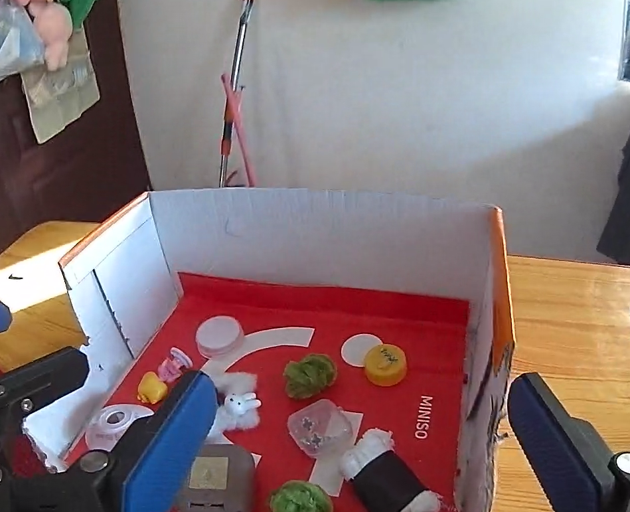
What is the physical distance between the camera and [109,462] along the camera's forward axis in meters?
0.070

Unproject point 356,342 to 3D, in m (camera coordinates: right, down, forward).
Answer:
(0.032, 0.066, 0.309)

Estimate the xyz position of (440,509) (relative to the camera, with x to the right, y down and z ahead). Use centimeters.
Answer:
(6.5, 13.7, 18.4)

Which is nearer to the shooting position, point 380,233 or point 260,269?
point 380,233

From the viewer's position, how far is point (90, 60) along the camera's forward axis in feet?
4.385

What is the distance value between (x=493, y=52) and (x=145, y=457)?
1.268 m

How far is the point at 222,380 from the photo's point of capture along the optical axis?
278 mm

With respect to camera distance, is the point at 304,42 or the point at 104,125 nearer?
the point at 304,42

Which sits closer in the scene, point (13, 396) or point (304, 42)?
point (13, 396)

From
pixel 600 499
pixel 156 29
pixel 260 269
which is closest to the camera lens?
pixel 600 499

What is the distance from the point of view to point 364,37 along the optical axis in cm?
110.3

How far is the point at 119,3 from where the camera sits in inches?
47.88

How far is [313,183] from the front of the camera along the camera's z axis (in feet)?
4.620

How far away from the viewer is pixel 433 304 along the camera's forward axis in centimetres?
30.5

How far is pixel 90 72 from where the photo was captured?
4.518 ft

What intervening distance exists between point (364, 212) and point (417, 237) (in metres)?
0.041

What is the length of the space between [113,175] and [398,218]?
165.3 centimetres

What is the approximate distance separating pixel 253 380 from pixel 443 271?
6.22 inches

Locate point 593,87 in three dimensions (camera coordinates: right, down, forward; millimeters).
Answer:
(835, -534, 969)

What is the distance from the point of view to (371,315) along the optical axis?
12.72 inches

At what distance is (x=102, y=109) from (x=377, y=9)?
1151mm

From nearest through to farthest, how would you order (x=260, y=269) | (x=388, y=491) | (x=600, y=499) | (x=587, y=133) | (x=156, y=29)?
(x=600, y=499) < (x=388, y=491) < (x=260, y=269) < (x=587, y=133) < (x=156, y=29)

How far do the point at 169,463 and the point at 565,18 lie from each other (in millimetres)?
1329
